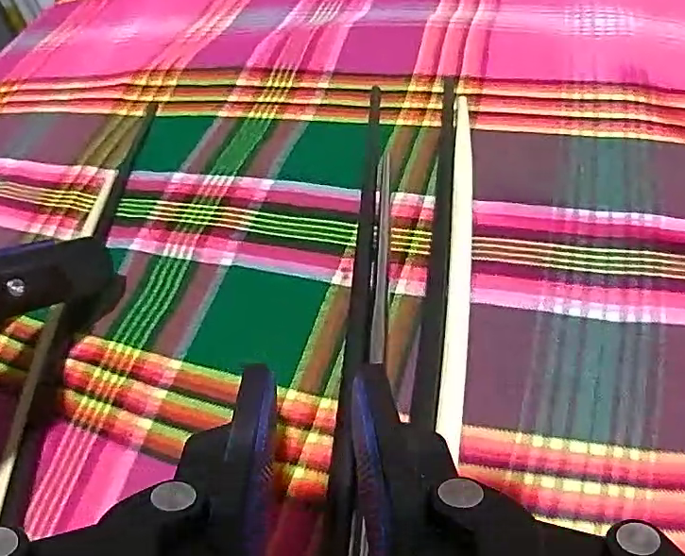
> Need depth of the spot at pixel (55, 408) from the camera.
Relative to the camera, the spot at pixel (55, 408) sits at a depth of 17.2 centimetres.
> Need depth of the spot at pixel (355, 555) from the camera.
Relative to the camera, the spot at pixel (355, 555) sits at a depth of 13.1 centimetres.
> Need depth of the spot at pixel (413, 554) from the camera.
Relative to the camera, the spot at pixel (413, 554) sits at a depth of 7.5 centimetres.
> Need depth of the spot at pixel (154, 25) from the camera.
Relative to the camera, the spot at pixel (154, 25) sits at a depth of 31.7 centimetres.
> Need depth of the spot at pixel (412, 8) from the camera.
Relative to the camera, the spot at pixel (412, 8) sits at a depth of 26.7 centimetres.
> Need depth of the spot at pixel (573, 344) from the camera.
Relative to the camera, the spot at pixel (573, 344) sits at a depth of 15.1 centimetres.
